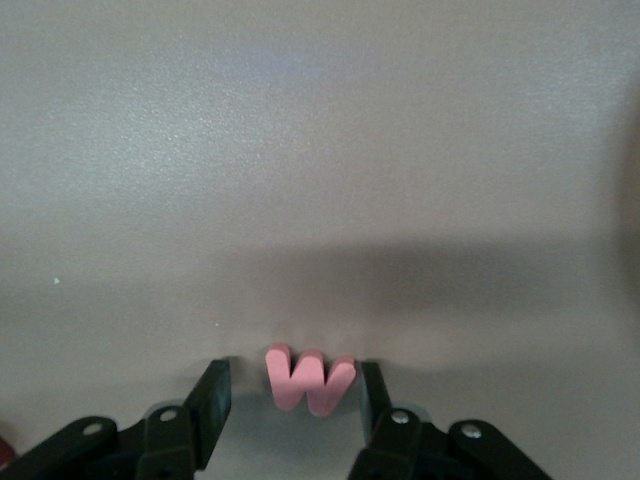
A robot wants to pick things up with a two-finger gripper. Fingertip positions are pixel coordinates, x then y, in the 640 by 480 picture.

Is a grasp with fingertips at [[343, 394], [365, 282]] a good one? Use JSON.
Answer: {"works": false, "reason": "finger_hits_object"}

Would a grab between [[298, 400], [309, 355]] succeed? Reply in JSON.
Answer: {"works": false, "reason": "too_narrow"}

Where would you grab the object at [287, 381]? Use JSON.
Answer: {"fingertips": [[296, 431], [318, 324]]}

